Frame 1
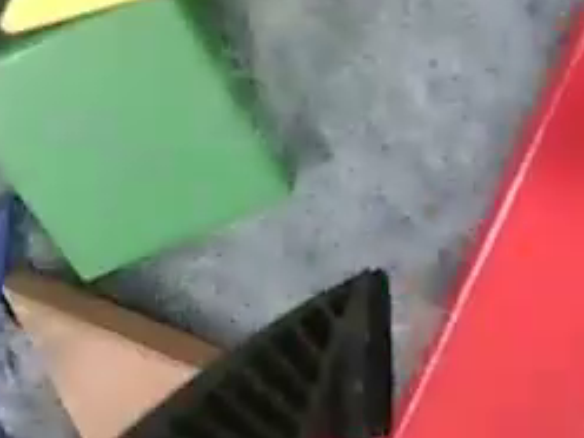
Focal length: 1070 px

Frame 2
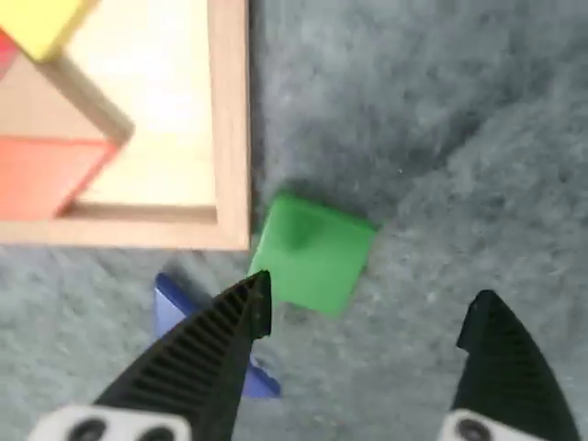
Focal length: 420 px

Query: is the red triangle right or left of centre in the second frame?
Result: left
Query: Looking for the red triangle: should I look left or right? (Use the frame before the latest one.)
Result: right
